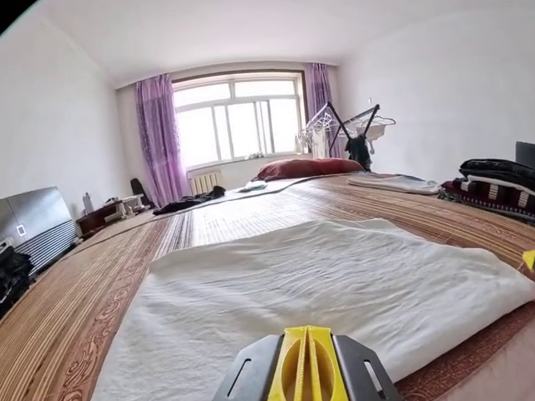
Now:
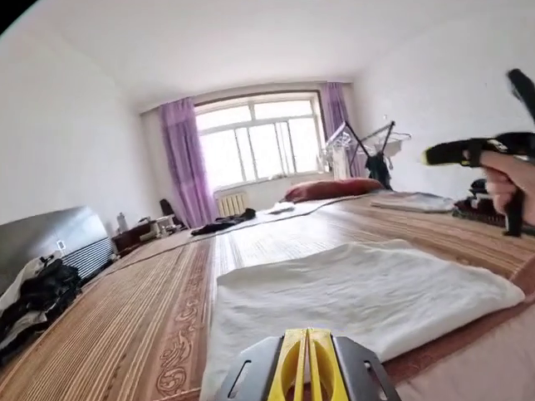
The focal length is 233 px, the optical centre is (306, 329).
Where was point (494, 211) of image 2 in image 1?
[488, 196]
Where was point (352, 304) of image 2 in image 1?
[309, 300]
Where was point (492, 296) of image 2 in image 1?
[503, 293]
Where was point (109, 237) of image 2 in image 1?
[73, 219]
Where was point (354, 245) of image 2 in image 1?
[323, 222]
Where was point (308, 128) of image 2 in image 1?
[289, 108]
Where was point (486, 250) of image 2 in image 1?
[483, 235]
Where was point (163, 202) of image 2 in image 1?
[134, 181]
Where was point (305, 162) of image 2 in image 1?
[283, 142]
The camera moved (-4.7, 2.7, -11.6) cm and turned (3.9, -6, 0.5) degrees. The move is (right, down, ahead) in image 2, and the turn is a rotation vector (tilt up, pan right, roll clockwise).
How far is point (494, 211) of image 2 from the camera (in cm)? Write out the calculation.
Match in image 1: (488, 196)
Lens distortion: too large to triangulate
Depth by eye ≈ 68.2 cm
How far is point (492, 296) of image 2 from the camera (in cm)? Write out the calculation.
Match in image 1: (503, 293)
Lens distortion: too large to triangulate
Depth by eye ≈ 32.3 cm
